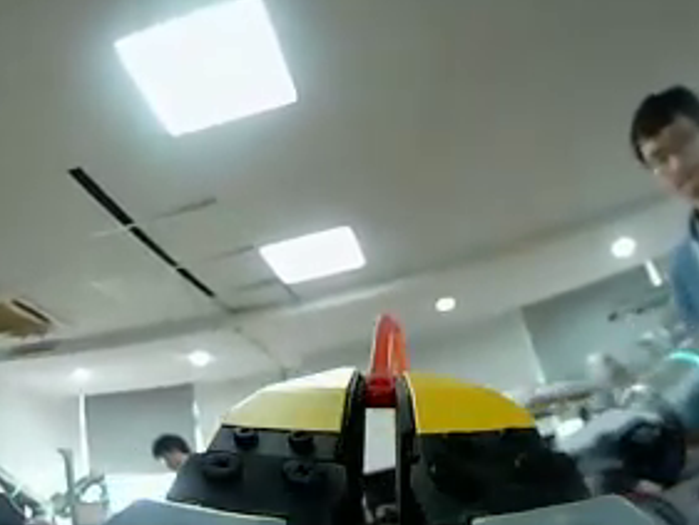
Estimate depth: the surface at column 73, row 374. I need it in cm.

505.7 centimetres.

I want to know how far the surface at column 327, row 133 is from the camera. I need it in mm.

2413 millimetres.

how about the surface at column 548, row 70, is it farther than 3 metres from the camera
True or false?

False.

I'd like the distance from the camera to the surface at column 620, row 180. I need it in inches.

142.1 inches.

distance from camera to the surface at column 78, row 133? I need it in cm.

206.0 centimetres.

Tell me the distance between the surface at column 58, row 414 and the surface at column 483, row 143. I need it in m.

5.814 metres.

